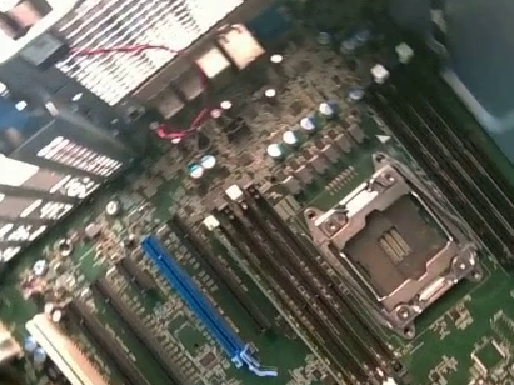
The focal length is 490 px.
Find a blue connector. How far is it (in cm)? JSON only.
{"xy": [239, 354], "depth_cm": 29.3}
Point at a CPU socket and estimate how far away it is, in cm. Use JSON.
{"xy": [403, 254], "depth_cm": 30.9}
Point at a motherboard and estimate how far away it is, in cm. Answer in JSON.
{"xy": [318, 231], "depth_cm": 30.8}
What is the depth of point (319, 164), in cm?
30.4
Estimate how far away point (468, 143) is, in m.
0.309
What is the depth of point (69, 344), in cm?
29.9
